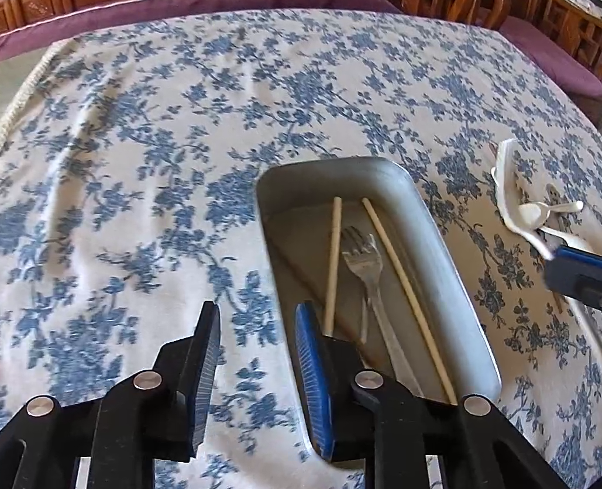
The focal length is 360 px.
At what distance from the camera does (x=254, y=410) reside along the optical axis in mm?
216

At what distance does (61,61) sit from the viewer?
1.453ft

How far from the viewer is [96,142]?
0.339 meters

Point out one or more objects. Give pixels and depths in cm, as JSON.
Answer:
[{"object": "large table", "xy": [119, 152], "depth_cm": 33.4}]

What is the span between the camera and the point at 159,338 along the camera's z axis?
0.235m

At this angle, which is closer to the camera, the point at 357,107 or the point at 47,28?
the point at 357,107

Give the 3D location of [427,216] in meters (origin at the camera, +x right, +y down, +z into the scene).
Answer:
(0.092, -0.019, 0.249)

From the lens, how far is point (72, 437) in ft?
0.209

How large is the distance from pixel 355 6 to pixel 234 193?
919 mm

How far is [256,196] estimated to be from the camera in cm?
24.8

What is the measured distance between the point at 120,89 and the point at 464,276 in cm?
45.7

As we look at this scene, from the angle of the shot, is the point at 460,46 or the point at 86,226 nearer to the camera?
the point at 86,226

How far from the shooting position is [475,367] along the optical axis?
8.26 inches

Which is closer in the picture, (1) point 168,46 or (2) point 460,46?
(1) point 168,46

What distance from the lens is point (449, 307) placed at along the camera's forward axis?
23.8 cm

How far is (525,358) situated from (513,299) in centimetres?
5.5

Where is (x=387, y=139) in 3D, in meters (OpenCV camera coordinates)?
(0.096, -0.113, 0.375)

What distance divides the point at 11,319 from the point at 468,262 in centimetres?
39.4
